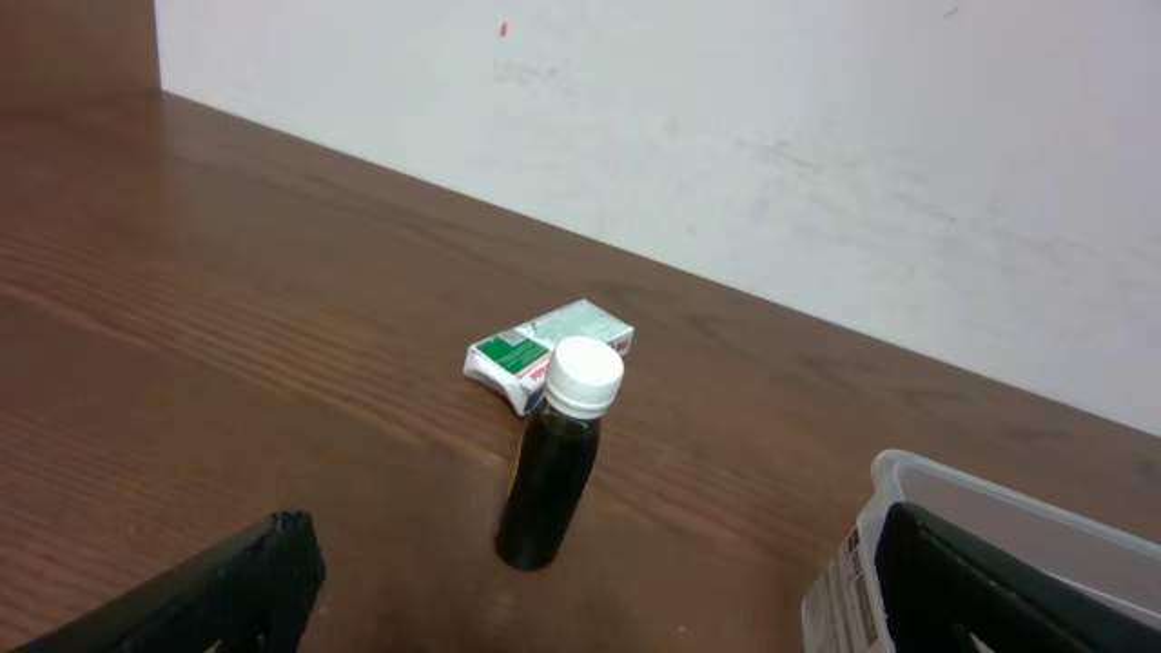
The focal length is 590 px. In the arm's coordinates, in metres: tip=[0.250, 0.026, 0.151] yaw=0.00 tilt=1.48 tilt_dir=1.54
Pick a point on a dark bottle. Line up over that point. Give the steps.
Dark bottle: pixel (586, 369)
Spot straight below the gripper: below the picture
Offset right in the picture ~ 0.018 m
Offset up in the picture ~ 0.126 m
Picture right, in the arm's axes = (cos(yaw), sin(yaw)) = (cos(0.00), sin(0.00)) = (1.000, 0.000)
Picture up, in the arm's axes = (-sin(yaw), cos(yaw)) = (0.000, 1.000)
Move = offset right * picture right + offset up * picture up = 0.018 * (1.000, 0.000) + 0.126 * (0.000, 1.000) = (0.018, 0.126) m
Goal = tip + move = (0.250, 0.026) + (0.018, 0.126) = (0.268, 0.152) m
Length of the move = sqrt(0.018**2 + 0.126**2) = 0.127 m
Lined up before the move (within 0.02 m)? 0.127 >= 0.02, so no
